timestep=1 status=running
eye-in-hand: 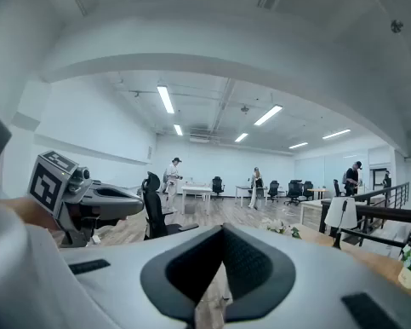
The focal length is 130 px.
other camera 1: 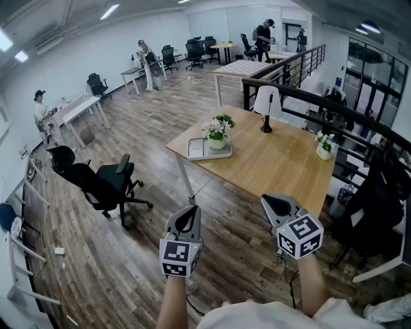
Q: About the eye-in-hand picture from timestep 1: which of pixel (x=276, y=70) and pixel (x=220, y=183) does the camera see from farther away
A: pixel (x=220, y=183)
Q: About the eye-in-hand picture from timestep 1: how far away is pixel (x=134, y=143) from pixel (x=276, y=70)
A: 459 cm
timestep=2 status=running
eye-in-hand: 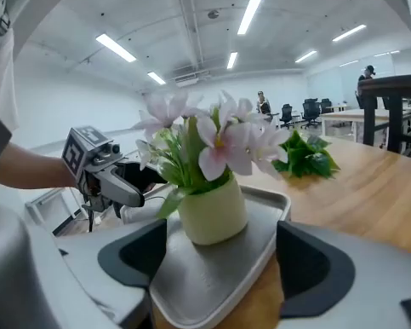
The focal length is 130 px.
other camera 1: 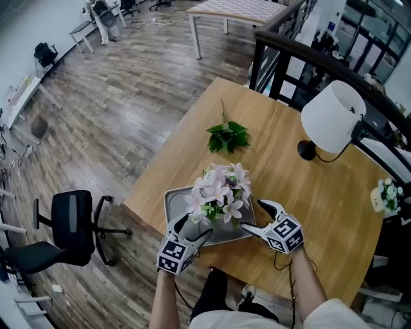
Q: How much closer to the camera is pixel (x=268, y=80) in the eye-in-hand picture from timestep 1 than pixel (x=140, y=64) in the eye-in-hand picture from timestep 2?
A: 215 cm
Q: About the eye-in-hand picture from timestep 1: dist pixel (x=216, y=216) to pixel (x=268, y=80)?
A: 341 cm
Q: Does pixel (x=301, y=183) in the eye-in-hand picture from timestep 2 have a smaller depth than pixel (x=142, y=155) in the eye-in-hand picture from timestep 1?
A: yes
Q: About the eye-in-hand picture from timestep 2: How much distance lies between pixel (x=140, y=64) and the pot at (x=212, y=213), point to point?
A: 473 cm
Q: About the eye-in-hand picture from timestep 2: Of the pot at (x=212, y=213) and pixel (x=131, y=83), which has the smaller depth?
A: the pot at (x=212, y=213)
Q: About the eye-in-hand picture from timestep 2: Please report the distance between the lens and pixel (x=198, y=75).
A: 439 cm
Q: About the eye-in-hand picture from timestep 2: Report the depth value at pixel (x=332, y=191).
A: 18 cm
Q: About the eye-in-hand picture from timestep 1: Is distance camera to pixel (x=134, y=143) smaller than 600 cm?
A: yes
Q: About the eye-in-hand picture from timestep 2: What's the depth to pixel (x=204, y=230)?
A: 16 cm
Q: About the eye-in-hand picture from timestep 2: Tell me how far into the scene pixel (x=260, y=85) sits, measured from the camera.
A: 443 cm
